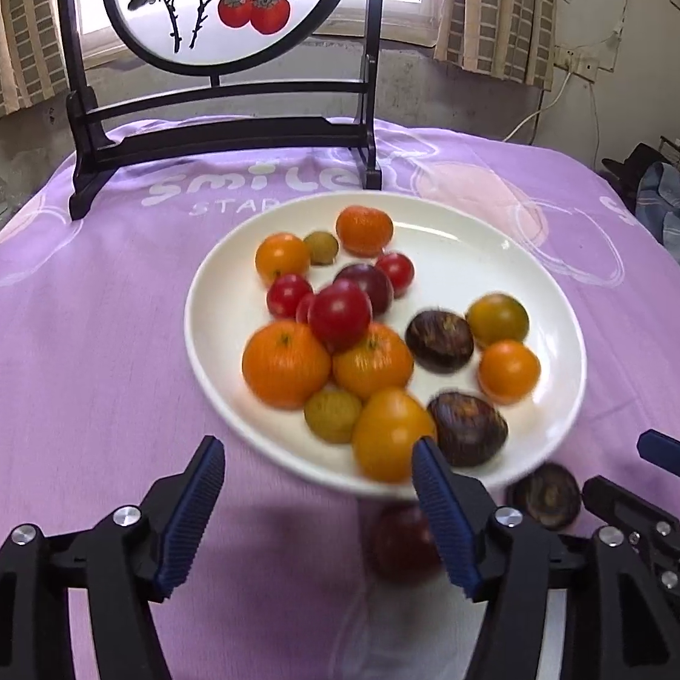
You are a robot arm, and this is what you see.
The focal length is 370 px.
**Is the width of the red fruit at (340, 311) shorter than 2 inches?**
Yes.

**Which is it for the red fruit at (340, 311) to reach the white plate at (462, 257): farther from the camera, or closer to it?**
Farther.

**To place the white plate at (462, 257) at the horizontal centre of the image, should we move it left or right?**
Left.

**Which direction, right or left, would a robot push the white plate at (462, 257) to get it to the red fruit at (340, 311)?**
Left.

